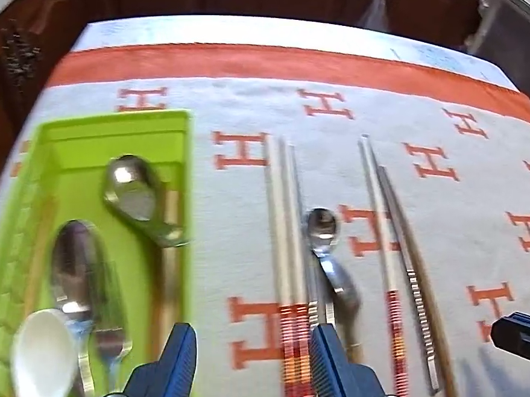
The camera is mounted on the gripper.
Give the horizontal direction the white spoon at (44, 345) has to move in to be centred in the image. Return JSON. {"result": "right"}
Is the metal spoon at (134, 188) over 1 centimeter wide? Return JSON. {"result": true}
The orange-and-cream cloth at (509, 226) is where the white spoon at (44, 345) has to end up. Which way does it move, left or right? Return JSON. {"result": "right"}
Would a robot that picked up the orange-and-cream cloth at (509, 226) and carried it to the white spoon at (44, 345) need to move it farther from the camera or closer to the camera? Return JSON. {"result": "closer"}
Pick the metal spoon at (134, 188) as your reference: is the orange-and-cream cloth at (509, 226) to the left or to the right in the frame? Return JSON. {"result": "right"}
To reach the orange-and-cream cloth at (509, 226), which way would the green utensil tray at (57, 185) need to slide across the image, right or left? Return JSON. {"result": "right"}
